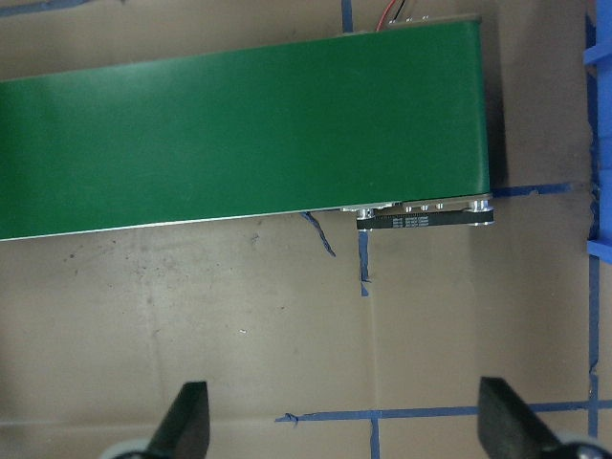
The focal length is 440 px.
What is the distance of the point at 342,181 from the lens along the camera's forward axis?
1.325ft

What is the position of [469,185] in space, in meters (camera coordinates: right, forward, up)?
(0.144, 0.394, 0.039)

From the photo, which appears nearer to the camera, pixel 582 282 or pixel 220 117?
pixel 220 117

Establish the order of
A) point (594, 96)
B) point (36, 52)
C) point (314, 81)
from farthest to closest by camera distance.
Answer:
point (36, 52) → point (594, 96) → point (314, 81)

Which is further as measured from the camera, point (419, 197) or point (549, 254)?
point (549, 254)

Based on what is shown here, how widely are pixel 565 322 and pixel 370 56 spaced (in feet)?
1.132

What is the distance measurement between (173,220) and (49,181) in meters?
0.128

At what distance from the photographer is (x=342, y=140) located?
1.315 feet

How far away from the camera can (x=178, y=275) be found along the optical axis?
1.645 ft

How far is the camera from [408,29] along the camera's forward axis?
383 mm

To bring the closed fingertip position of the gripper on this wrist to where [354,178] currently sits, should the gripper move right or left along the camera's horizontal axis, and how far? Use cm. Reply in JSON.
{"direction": "right", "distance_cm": 3.0}

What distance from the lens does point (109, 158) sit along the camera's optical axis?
41.9cm

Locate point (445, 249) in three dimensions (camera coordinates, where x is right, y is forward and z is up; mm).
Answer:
(146, 475, -21)

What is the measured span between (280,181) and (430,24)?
0.187m

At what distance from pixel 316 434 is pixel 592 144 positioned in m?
0.430

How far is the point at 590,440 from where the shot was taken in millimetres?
489

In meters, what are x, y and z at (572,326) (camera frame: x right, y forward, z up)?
(0.283, 0.475, -0.104)

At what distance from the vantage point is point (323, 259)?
487 millimetres

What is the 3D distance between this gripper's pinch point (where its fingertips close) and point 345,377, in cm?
36.0

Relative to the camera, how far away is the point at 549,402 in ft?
1.599

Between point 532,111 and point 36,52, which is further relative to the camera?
point 36,52

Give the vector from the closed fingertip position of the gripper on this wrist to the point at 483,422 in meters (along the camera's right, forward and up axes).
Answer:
(0.044, -0.019, -0.004)

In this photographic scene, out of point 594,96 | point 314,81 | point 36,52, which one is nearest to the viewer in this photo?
point 314,81

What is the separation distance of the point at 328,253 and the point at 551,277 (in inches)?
9.32

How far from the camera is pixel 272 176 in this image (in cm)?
40.9

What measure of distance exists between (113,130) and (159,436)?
1.200 feet

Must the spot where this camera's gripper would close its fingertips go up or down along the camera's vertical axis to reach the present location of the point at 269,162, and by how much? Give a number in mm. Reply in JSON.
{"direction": "up", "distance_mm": 120}
